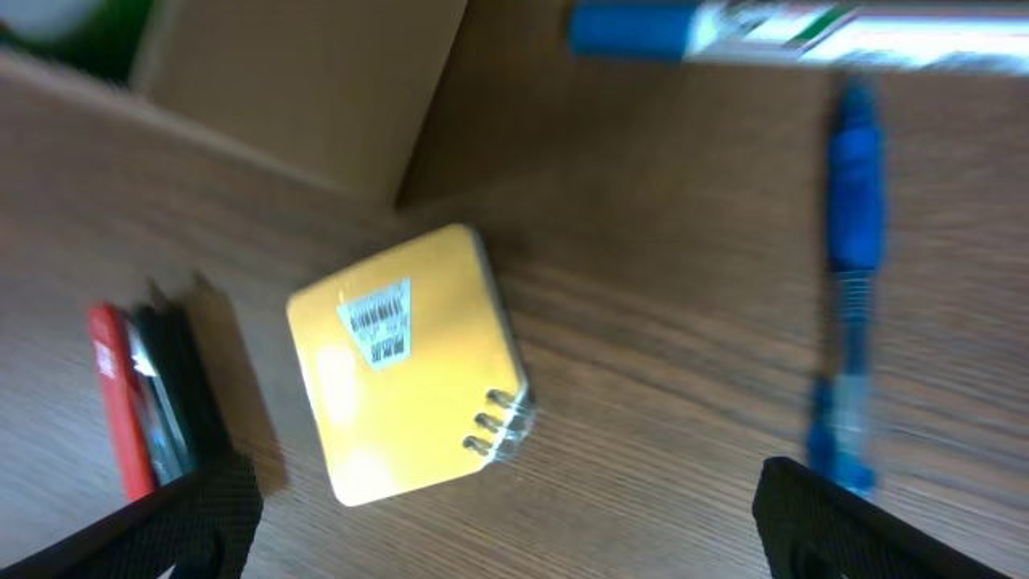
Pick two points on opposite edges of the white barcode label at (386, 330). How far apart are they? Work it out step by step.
Real size ≈ 2.6 cm
Edge pixels: (372, 293), (398, 361)
Size in pixels = √((398 − 372)² + (361 − 293)²) = 73 px
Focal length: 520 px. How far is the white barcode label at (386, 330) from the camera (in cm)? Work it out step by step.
Distance from the camera = focal length × real size ÷ size in pixels = 520 × 2.6 ÷ 73 = 18.5 cm
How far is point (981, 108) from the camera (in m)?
0.149
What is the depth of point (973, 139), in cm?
14.9
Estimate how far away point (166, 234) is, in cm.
23.1
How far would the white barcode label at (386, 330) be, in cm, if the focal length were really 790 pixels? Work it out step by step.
Distance from the camera = focal length × real size ÷ size in pixels = 790 × 2.6 ÷ 73 = 28.1 cm
